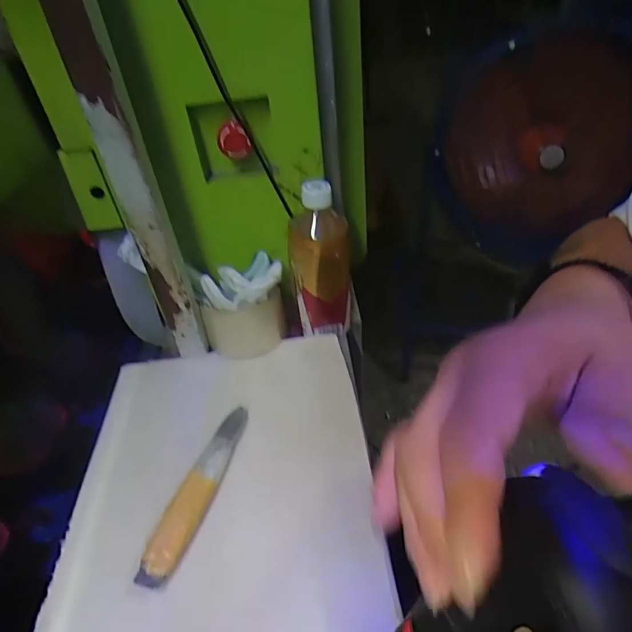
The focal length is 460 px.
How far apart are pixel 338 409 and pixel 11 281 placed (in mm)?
462

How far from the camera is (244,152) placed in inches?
18.81

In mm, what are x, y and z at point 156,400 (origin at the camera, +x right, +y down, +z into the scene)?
(-164, 87, 470)

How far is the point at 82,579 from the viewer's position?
0.347 m

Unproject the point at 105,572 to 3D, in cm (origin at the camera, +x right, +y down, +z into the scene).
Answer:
(-16.1, 19.6, 34.8)

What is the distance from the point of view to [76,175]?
1.566 ft

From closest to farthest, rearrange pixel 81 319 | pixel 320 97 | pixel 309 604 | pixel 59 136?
pixel 309 604
pixel 59 136
pixel 320 97
pixel 81 319

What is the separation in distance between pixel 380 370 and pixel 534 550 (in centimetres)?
147.0

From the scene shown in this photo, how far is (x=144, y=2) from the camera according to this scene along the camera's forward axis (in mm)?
373

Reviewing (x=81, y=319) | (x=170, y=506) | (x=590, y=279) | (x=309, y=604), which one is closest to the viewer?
(x=590, y=279)

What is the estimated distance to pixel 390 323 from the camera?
205.9 centimetres

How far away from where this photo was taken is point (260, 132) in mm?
535

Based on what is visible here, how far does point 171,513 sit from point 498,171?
4.766 ft

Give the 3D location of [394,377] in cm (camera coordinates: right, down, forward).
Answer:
(27.5, 21.7, 161.0)

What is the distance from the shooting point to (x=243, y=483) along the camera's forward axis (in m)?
0.392

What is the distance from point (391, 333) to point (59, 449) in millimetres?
1718

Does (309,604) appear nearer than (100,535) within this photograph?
Yes

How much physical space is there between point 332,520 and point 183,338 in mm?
259

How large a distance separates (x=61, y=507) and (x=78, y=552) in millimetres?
138

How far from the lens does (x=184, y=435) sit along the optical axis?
44.2 centimetres

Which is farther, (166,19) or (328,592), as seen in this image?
(166,19)

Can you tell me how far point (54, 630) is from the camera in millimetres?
320
